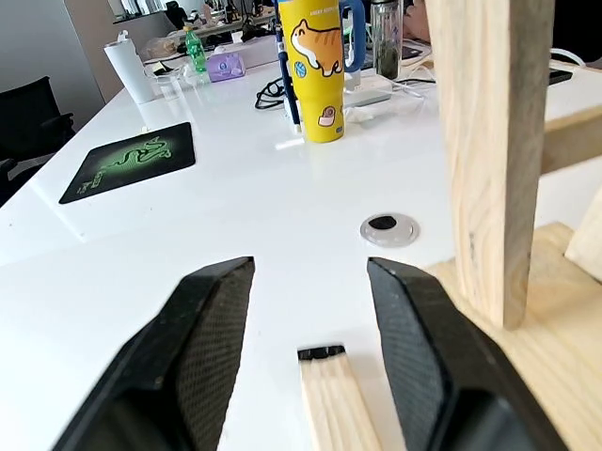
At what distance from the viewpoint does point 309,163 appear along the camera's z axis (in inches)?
17.84

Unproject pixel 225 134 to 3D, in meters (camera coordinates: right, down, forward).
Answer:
(-0.177, -0.240, 0.613)

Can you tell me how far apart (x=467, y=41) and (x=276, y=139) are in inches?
19.16

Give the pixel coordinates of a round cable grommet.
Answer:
[388, 227]

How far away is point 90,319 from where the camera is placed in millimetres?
283

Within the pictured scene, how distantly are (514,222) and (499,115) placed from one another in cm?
5.1

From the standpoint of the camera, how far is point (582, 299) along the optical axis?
0.615ft

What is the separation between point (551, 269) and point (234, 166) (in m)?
0.443

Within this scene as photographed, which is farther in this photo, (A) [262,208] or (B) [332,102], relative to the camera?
(B) [332,102]

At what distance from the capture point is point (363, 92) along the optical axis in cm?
58.7

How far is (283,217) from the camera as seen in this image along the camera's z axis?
13.97 inches

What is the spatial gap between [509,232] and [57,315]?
39.6 cm

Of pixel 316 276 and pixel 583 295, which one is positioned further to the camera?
pixel 316 276

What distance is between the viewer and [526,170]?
0.376ft

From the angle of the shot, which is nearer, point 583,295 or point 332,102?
point 583,295

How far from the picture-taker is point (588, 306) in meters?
0.183

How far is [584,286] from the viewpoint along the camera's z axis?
19.4cm

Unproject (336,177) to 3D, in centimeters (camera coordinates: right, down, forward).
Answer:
(4.1, -9.9, 40.6)
